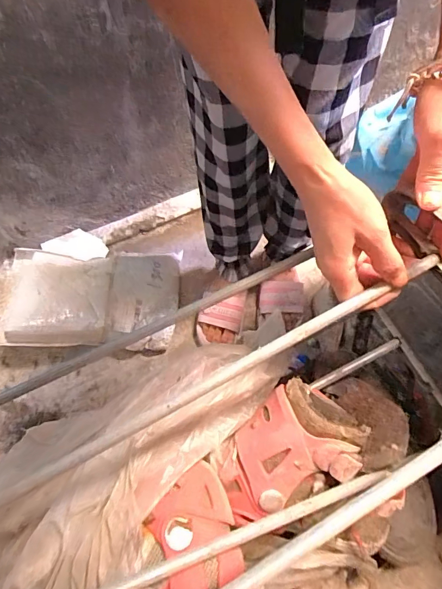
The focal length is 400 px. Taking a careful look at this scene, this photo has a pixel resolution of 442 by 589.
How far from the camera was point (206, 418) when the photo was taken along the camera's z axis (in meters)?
0.390

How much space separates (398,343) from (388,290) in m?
0.170

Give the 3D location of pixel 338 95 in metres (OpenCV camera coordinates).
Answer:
(0.153, -0.258, 0.490)

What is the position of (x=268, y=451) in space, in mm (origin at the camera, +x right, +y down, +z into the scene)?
(44, 142, 372)

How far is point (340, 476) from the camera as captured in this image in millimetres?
370

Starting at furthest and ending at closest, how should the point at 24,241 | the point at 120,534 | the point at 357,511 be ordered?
the point at 24,241 → the point at 120,534 → the point at 357,511

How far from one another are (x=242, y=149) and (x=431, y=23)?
2.328 ft

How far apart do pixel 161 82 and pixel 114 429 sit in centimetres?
66.0

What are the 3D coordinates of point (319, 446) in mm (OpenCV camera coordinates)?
(89, 135, 365)

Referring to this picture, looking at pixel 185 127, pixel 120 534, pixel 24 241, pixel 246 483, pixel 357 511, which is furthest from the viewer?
pixel 24 241

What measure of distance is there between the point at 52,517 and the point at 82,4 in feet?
2.272

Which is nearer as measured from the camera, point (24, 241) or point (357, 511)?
point (357, 511)

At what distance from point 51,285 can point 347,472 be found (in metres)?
0.678

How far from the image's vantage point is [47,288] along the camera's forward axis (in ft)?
2.699

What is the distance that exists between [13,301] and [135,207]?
1.187 feet

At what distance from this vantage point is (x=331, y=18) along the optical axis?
420mm

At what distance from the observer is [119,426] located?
388 mm

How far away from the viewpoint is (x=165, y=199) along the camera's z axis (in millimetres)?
1020

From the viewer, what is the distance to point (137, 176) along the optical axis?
92.7 cm

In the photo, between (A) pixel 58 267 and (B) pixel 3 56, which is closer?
(B) pixel 3 56

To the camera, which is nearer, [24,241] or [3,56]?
[3,56]

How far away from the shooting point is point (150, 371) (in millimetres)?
852

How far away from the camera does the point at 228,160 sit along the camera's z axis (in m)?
0.573
